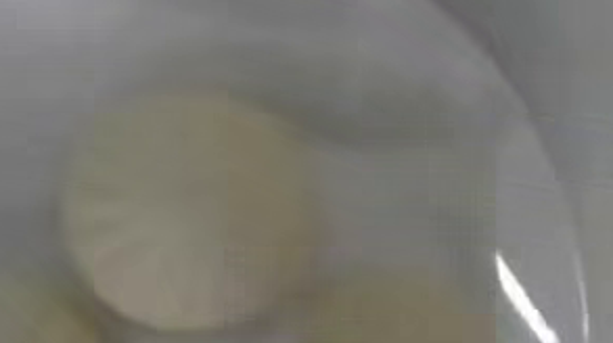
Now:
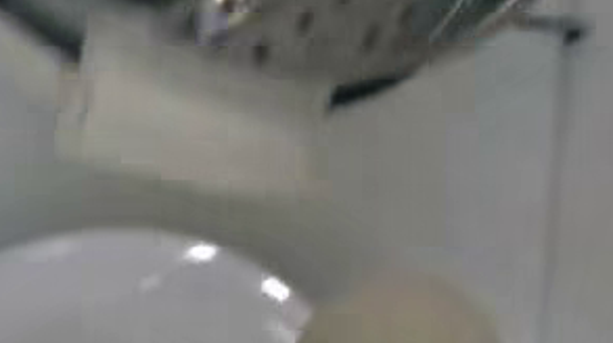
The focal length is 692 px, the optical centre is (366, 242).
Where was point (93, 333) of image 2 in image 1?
[99, 96]
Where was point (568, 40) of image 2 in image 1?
out of view
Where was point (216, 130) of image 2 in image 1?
out of view
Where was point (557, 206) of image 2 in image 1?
out of view
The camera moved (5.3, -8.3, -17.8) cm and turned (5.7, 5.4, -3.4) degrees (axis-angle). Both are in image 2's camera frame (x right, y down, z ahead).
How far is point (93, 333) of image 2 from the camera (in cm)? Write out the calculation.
Match in image 1: (99, 96)
Lens distortion: small
Without the rotation = (99, 96) rotated by (-5.7, -5.4, 3.4) degrees = (34, 144)
Disparity in y = 144 - 333 = -189 px
Pixels from centre = 144 - 242 = -98 px
Depth = (focal length × move down - pixels from centre × move ahead) / disparity = (692 × (-8.3) - (-98) × (-17.8)) / (-189) = (-5743.6 - 1744.4) / (-189) = -7488 / (-189) = 39.6 cm
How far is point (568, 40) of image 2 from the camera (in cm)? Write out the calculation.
Match in image 1: out of view, so can't triangulate
Depth ≈ 55.9 cm
